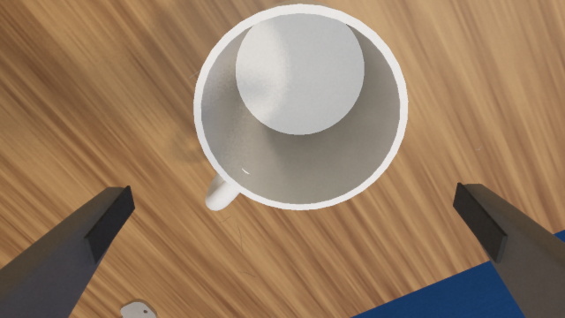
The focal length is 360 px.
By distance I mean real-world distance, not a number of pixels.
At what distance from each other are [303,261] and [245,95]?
0.143 metres

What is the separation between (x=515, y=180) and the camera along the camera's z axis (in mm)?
255

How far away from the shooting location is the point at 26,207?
0.283 m

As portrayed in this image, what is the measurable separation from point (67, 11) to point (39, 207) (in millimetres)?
153

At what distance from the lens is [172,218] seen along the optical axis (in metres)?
0.282

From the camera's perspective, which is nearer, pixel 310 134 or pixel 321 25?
pixel 321 25

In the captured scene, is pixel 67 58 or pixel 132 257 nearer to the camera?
pixel 67 58

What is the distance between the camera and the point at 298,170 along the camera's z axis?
196mm

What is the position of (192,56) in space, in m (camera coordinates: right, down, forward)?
(-0.057, -0.065, 0.229)

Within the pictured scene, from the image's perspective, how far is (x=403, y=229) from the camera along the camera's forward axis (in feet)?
0.907

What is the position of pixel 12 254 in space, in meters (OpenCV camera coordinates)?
(-0.227, 0.081, 0.304)

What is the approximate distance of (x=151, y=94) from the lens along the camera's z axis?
0.240 meters

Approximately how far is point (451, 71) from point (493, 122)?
46mm

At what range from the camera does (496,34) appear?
8.49 inches

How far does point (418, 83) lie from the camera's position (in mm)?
230

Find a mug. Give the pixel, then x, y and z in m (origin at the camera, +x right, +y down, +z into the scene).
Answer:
(298,108), at (0.011, -0.033, 0.236)

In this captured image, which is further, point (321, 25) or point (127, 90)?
point (127, 90)
